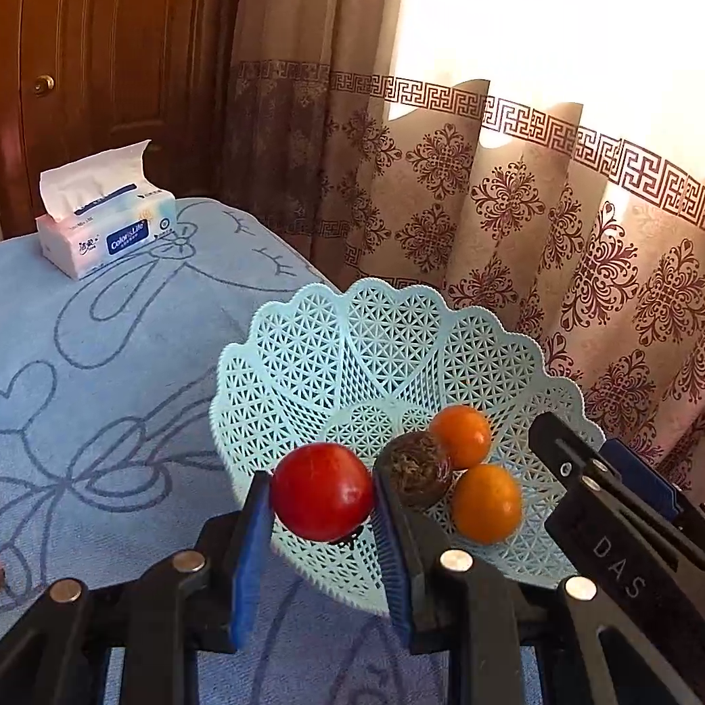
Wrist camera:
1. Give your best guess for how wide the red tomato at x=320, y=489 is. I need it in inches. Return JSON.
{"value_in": 1.1}
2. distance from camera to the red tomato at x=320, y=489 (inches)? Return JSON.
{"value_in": 4.2}
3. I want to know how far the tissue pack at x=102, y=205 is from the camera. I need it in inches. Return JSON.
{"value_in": 13.2}
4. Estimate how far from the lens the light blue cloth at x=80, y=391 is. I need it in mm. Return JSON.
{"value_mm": 240}
